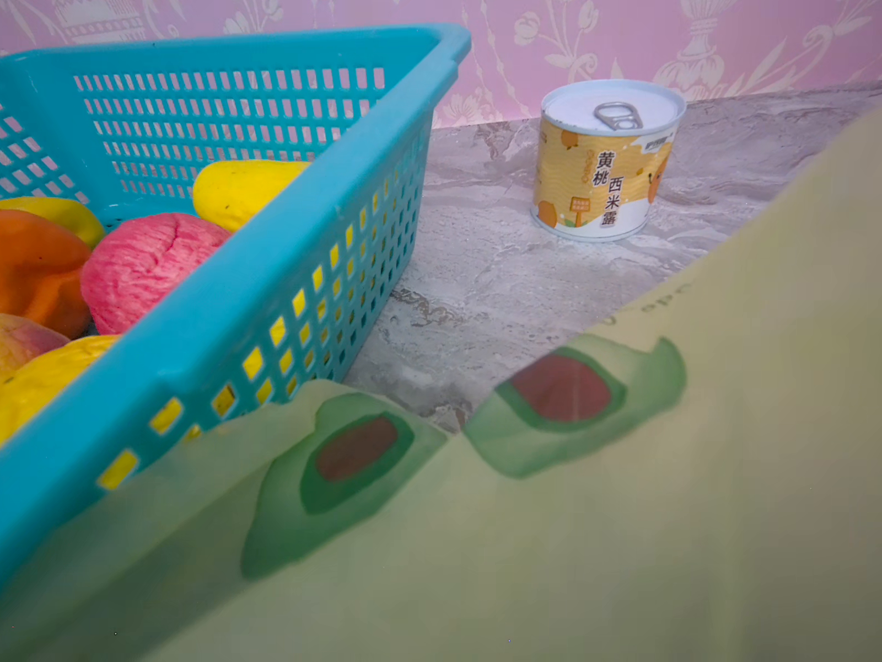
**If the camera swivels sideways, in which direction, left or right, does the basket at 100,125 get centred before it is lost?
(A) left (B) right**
(A)

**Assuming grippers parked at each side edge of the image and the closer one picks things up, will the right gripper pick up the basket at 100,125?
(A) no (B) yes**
(A)

